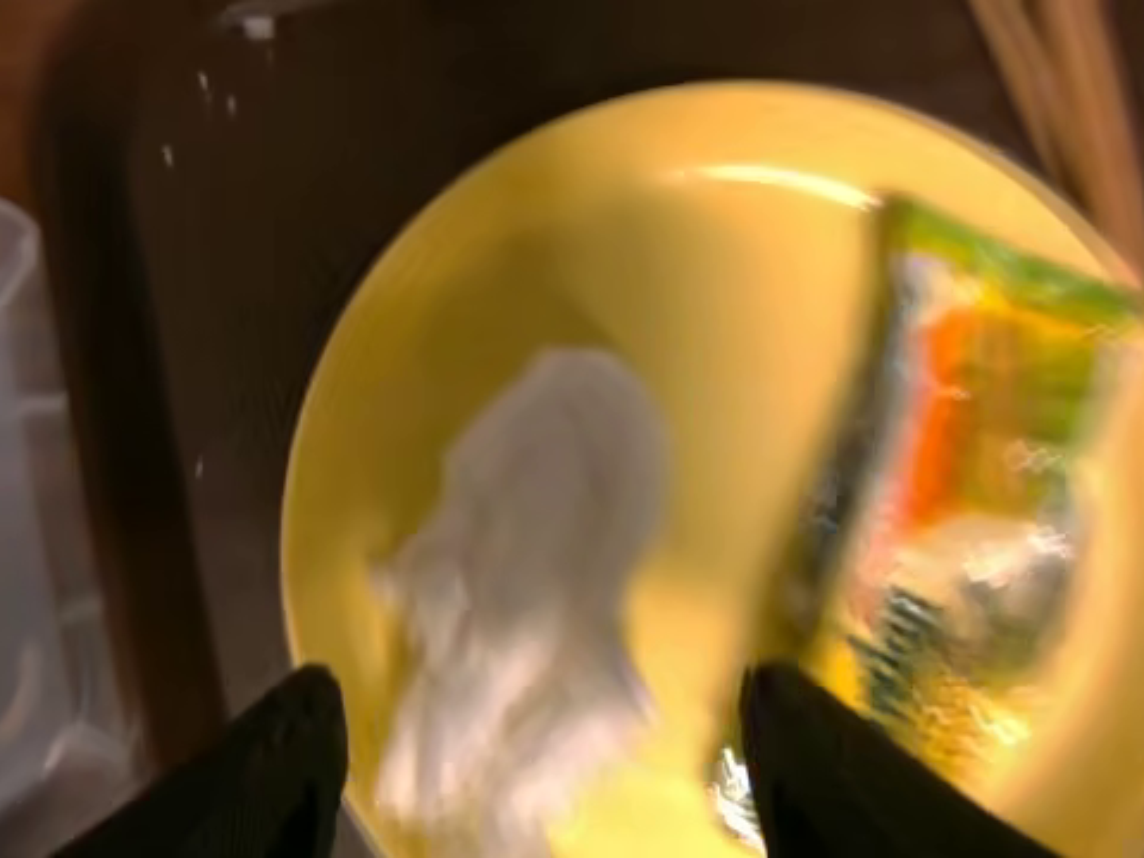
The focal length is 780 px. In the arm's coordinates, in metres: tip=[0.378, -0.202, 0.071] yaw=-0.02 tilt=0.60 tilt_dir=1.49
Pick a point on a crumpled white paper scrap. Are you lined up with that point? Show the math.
Crumpled white paper scrap: at (530, 573)
Going straight down, the gripper lands at: (522, 654)
Error right in the picture: about 0.002 m
Error up in the picture: about 0.014 m
Picture right, in the arm's axes = (cos(yaw), sin(yaw)) = (cos(-0.02), sin(-0.02)) = (1.000, -0.020)
Picture up, in the arm's axes = (-sin(yaw), cos(yaw)) = (0.020, 1.000)
Move = error right * picture right + error up * picture up = 0.002 * (1.000, -0.020) + 0.014 * (0.020, 1.000) = (0.002, 0.014) m
Goal = tip + move = (0.378, -0.202) + (0.002, 0.014) = (0.380, -0.188) m
Length of the move = sqrt(0.002^2 + 0.014^2) = 0.014 m
Lined up (within 0.02 m)? 0.014 < 0.02, so yes
